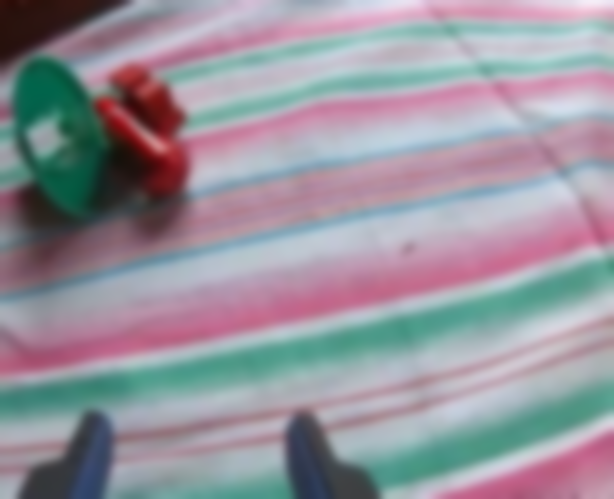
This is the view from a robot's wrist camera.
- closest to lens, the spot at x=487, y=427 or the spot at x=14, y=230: The spot at x=487, y=427.
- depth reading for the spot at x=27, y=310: 170 millimeters.
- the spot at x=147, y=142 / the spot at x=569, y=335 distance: 187 millimeters.
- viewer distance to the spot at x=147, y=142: 191 millimeters.
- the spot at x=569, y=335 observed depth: 152 millimeters.
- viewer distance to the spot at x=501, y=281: 167 millimeters.
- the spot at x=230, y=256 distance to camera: 181 millimeters.
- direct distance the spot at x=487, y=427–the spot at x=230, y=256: 113 millimeters.
